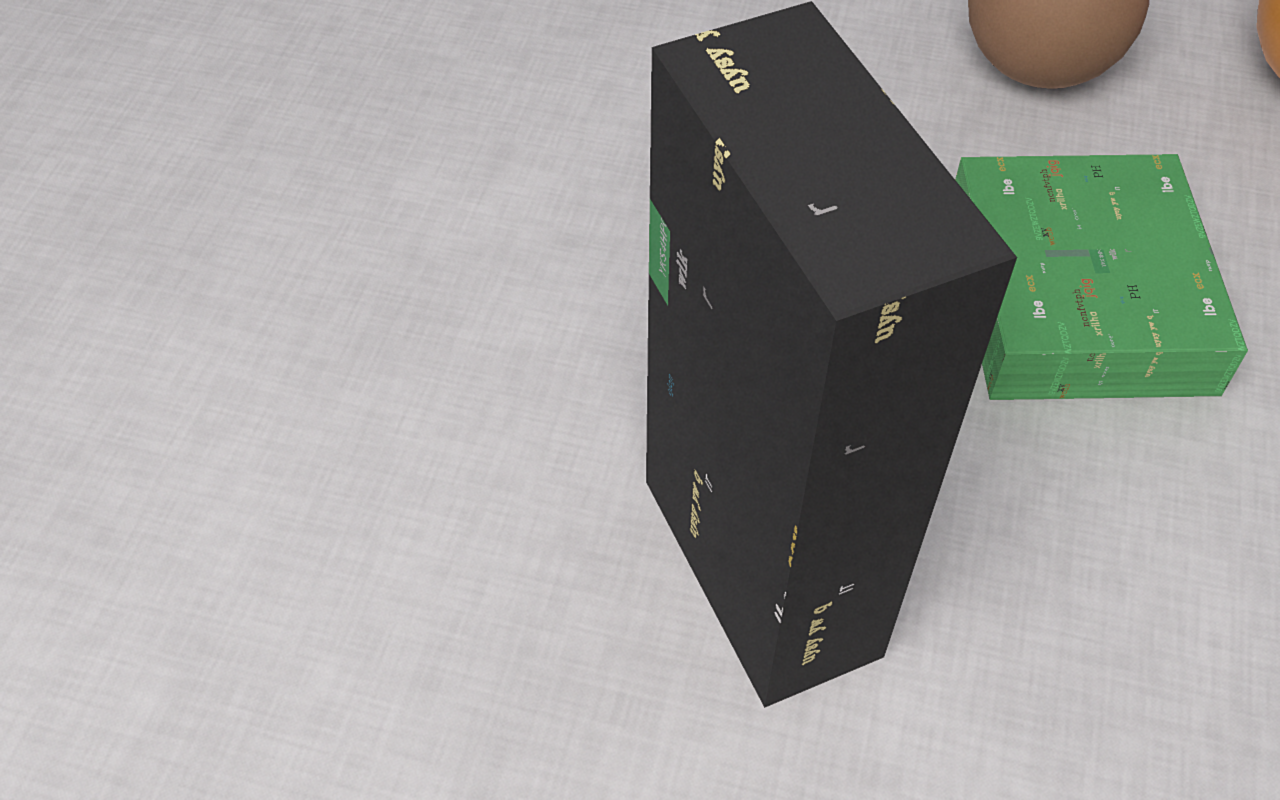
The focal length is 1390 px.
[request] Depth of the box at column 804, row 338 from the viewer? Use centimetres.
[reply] 27.2
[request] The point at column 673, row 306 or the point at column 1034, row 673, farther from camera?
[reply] point at column 1034, row 673
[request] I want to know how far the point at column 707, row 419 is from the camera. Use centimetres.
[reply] 35.3
